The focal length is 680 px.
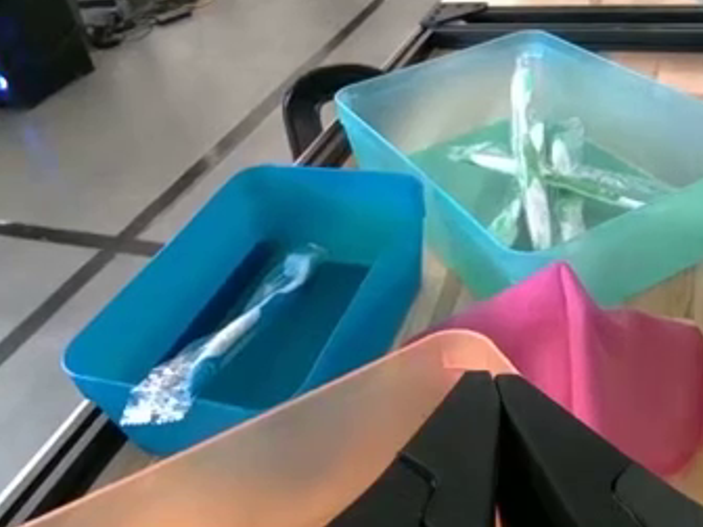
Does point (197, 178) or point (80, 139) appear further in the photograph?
point (80, 139)

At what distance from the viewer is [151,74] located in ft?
11.418

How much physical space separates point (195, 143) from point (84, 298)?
0.950 m

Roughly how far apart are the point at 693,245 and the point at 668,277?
2.3 cm

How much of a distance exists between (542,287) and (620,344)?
0.044m

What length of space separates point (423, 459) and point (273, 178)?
0.380 meters

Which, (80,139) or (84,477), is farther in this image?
(80,139)

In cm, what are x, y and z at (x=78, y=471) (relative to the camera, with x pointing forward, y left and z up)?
(34.3, 13.3, -10.3)

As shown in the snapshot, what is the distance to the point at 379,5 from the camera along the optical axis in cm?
374.2

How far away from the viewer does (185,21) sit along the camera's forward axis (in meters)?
4.062

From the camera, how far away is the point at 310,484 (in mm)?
296

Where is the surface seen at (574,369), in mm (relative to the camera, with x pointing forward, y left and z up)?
(283, -97, -46)

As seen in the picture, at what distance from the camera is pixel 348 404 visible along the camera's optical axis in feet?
0.928

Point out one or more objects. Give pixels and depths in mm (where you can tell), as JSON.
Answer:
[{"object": "blue bin", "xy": [250, 304]}, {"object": "teal bin", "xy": [542, 149], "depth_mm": 475}]

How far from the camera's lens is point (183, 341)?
1.298 feet

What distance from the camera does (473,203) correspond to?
0.468 metres

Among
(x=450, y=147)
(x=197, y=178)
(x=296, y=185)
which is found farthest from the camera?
(x=197, y=178)

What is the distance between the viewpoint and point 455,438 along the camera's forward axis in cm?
7.8
